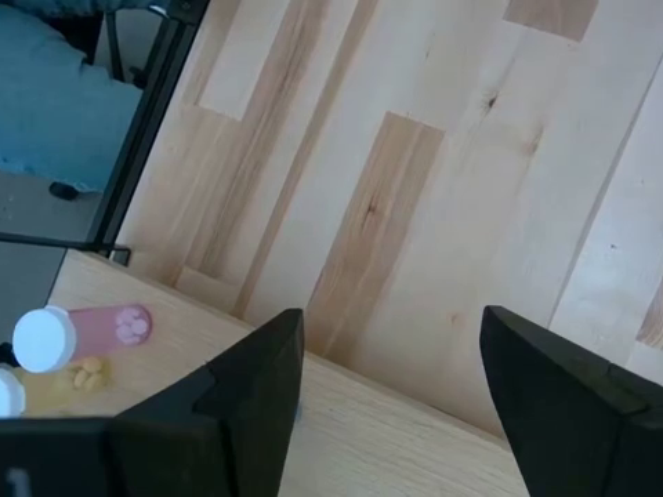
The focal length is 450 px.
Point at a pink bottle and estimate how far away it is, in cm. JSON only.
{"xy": [60, 336], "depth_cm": 18.8}
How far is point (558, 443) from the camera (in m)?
0.073
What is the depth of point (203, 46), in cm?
29.9
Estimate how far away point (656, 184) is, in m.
0.244
